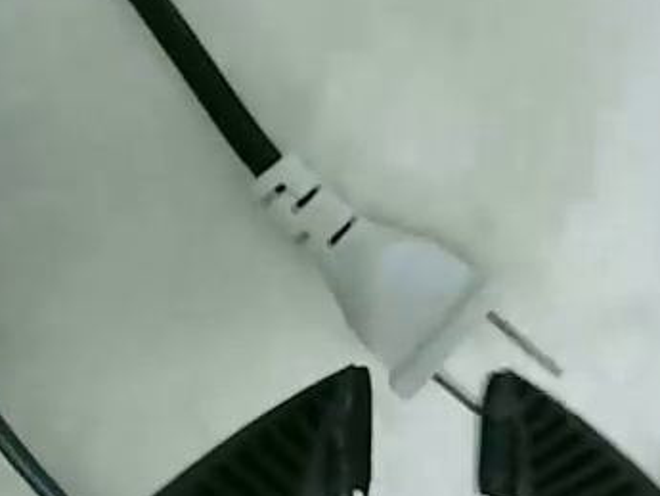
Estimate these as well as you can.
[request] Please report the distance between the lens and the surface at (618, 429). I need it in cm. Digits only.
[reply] 14.8
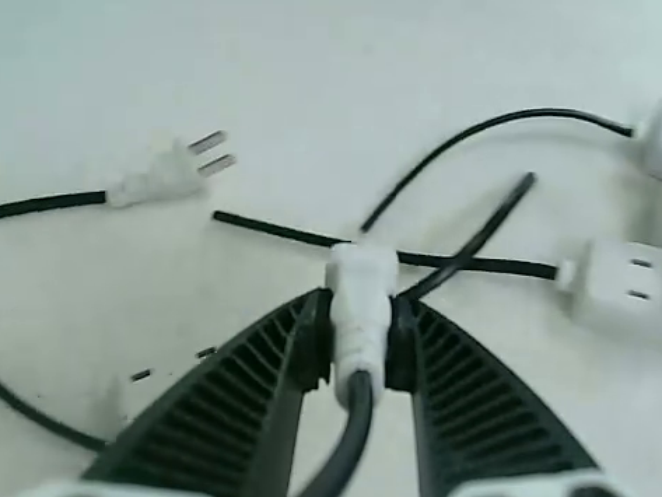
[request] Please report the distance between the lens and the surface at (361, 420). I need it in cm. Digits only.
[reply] 10.9
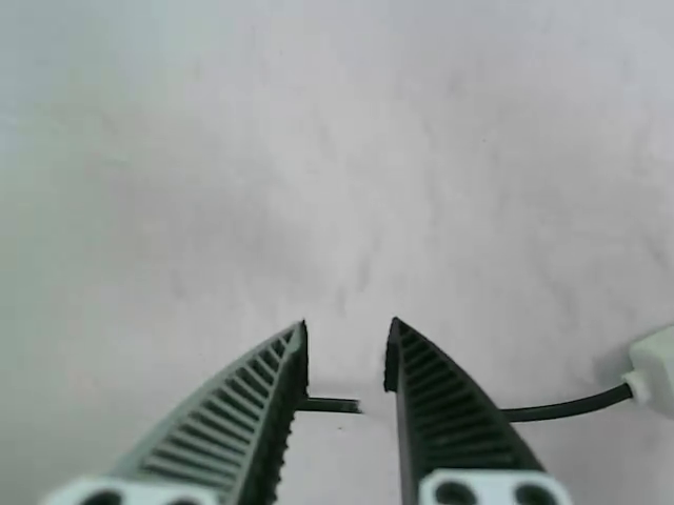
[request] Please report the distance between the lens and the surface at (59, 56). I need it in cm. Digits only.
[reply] 17.6
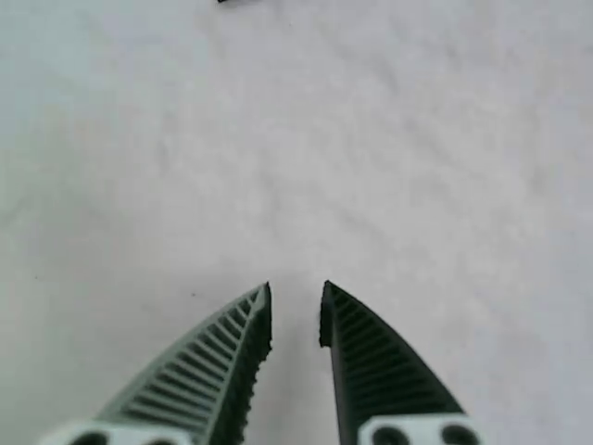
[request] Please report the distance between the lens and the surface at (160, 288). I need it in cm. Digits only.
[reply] 13.7
